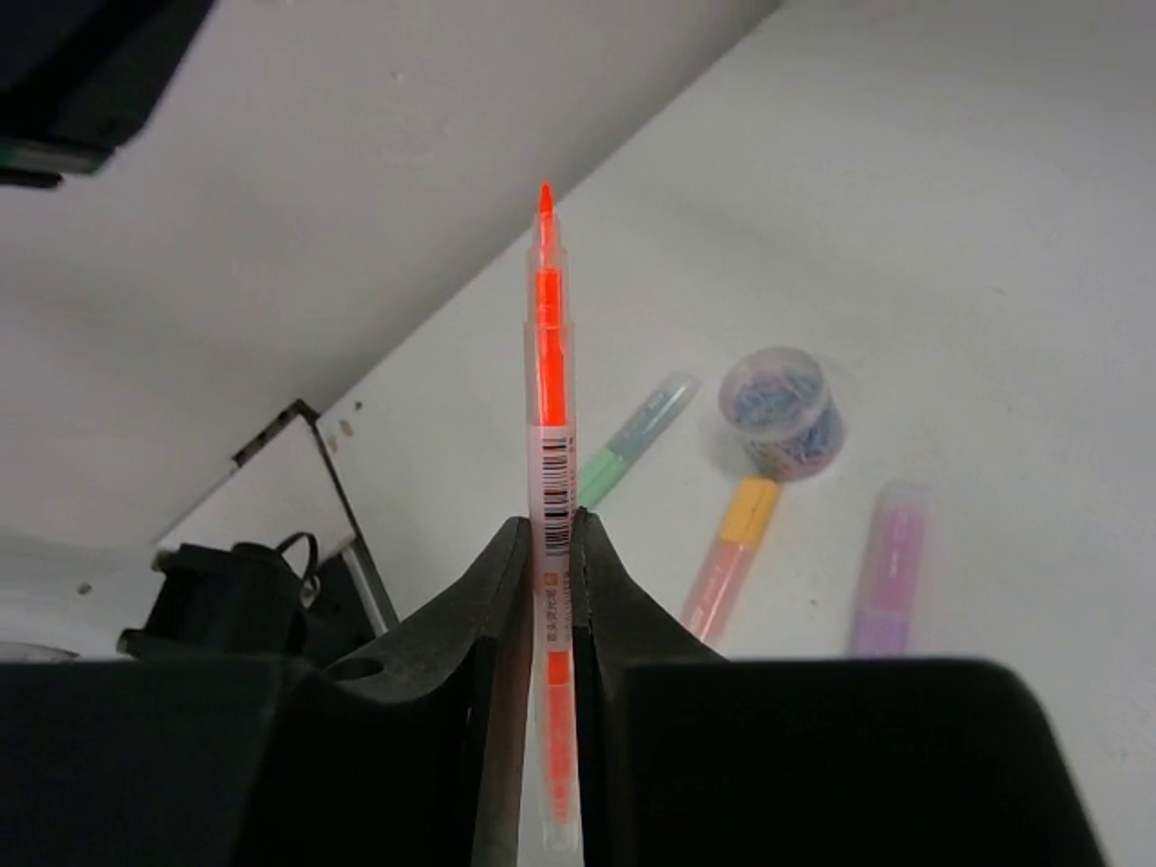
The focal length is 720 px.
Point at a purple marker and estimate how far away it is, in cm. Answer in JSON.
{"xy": [885, 569], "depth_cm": 35.0}
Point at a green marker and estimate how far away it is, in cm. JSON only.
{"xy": [636, 443], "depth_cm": 47.4}
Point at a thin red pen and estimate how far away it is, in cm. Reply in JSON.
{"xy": [550, 380], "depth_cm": 14.2}
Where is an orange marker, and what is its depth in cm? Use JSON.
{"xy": [732, 542], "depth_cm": 39.7}
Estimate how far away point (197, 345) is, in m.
0.646
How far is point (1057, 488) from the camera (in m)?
0.343
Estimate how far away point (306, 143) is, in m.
0.598
